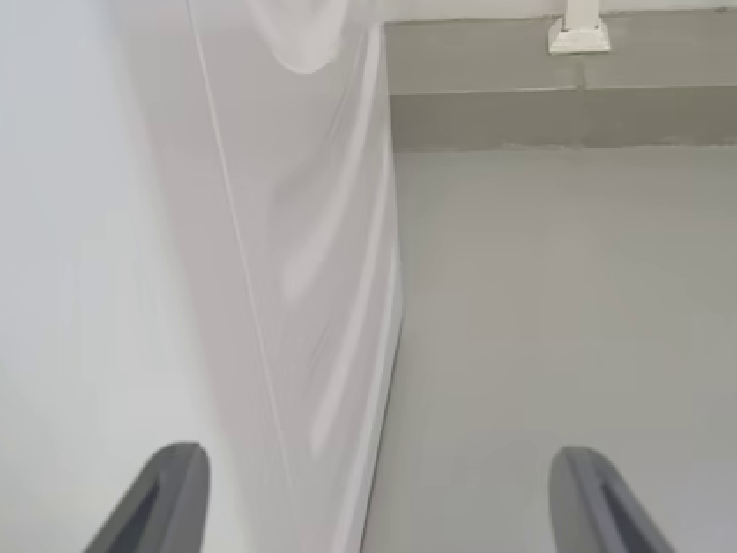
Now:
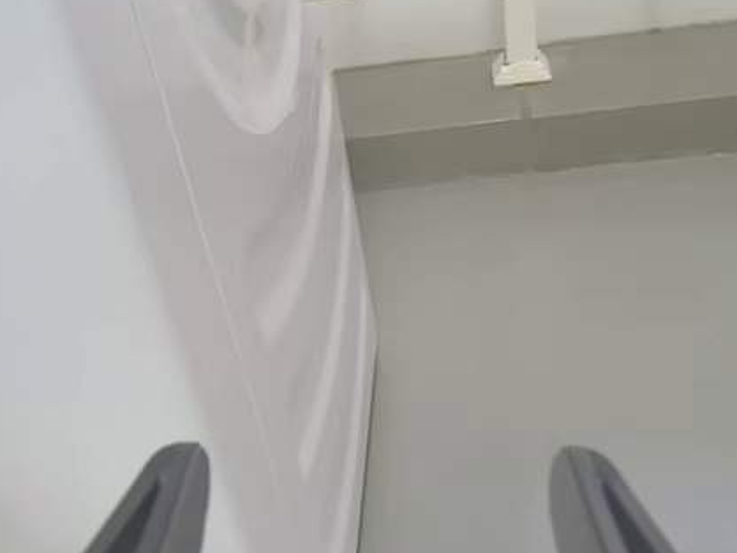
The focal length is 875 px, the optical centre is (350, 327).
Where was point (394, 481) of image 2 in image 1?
[407, 461]
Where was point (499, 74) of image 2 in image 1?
[556, 41]
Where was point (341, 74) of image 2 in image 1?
[390, 27]
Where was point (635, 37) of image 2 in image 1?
[699, 15]
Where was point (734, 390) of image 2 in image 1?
out of view
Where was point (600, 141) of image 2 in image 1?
[653, 122]
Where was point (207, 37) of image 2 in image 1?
out of view
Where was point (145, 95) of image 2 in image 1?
[171, 5]
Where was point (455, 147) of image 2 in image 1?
[500, 114]
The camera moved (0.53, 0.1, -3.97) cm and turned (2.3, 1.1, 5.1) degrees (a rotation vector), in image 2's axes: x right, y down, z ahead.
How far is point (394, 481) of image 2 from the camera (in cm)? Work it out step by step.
Same point in image 1: (407, 461)
Lens distortion: small
Without the rotation = (407, 461) rotated by (-2.3, -1.1, -5.1) degrees = (404, 492)
Shift in y = 492 − 481 = 11 px
Pixels from centre = 492 − 327 = 165 px
Depth = (focal length × move down − pixels from centre × move ahead) ÷ shift = (875 × 0.1 − 165 × (-3.97)) ÷ 11 = (87.5 − (-655.05)) ÷ 11 = 742.55 ÷ 11 = 67.5 cm
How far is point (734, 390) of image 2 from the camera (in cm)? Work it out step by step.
Same point in image 1: out of view, so can't triangulate
Depth ≈ 68.6 cm
